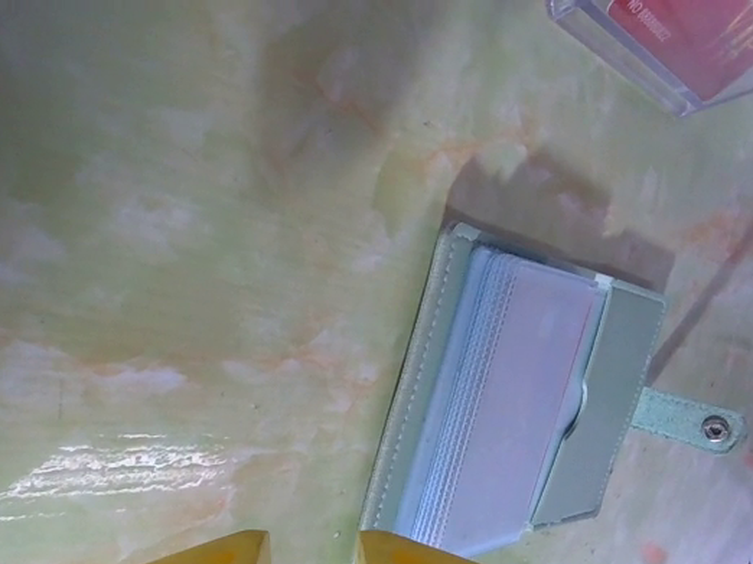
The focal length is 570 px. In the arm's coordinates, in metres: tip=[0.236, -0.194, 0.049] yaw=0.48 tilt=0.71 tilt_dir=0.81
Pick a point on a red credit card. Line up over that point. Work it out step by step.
Red credit card: at (707, 42)
Spot straight below the gripper: (202, 440)
Gap right in the image: about 0.180 m
Gap up in the image: about 0.099 m
Image right, in the arm's axes = (cos(yaw), sin(yaw)) = (cos(0.48), sin(0.48)) = (0.887, 0.462)
Image up, in the arm's axes = (-sin(yaw), cos(yaw)) = (-0.462, 0.887)
Move = gap right * image right + gap up * image up = 0.180 * (0.887, 0.462) + 0.099 * (-0.462, 0.887) = (0.114, 0.171) m
Target = tip + move = (0.236, -0.194) + (0.114, 0.171) = (0.350, -0.023) m
Length of the move = sqrt(0.114^2 + 0.171^2) = 0.206 m
Lined up before moving (within 0.02 m)? 0.206 >= 0.02, so no
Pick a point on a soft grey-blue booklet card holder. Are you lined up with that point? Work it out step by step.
Soft grey-blue booklet card holder: at (518, 397)
Spot straight below the gripper: (202, 440)
Gap right in the image: about 0.102 m
Gap up in the image: about -0.010 m (measured in the arm's xy plane; from this camera angle, the point appears above the landing spot)
Image right, in the arm's axes = (cos(yaw), sin(yaw)) = (cos(0.48), sin(0.48)) = (0.887, 0.462)
Image up, in the arm's axes = (-sin(yaw), cos(yaw)) = (-0.462, 0.887)
Move = gap right * image right + gap up * image up = 0.102 * (0.887, 0.462) + (-0.010) * (-0.462, 0.887) = (0.095, 0.038) m
Target = tip + move = (0.236, -0.194) + (0.095, 0.038) = (0.331, -0.156) m
Length of the move = sqrt(0.095^2 + 0.038^2) = 0.102 m
Lined up (within 0.02 m)? 0.102 >= 0.02, so no
